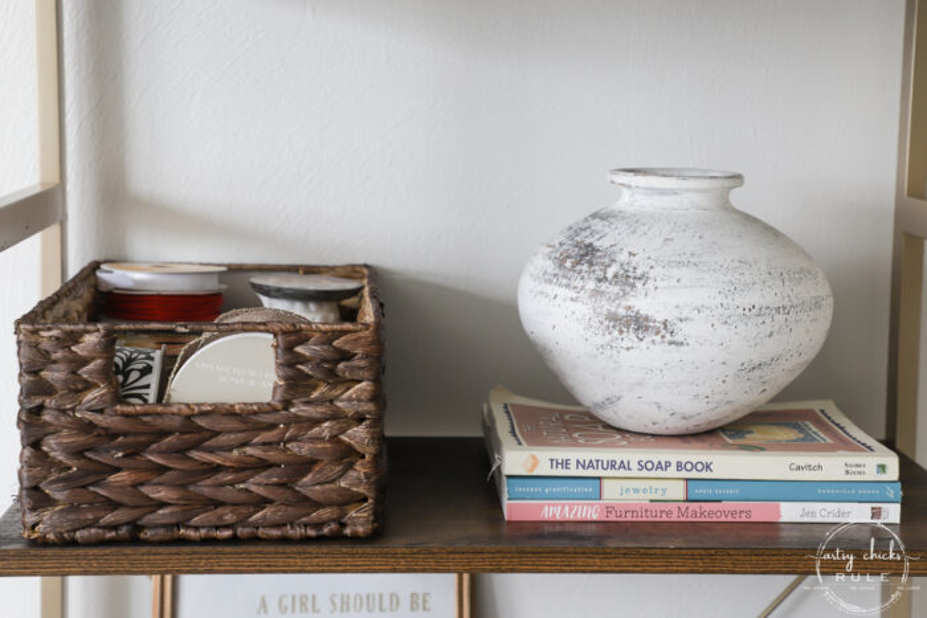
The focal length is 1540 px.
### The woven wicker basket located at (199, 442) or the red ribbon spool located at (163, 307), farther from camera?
The red ribbon spool

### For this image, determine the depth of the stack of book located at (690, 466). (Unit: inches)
~37.4 inches

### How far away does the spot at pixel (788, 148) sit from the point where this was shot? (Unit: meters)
~1.127 meters

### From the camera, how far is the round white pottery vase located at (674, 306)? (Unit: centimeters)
~92.9 centimeters

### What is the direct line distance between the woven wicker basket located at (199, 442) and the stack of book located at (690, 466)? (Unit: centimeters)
~30.0 centimeters

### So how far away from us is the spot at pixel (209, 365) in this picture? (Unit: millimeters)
~900 millimeters

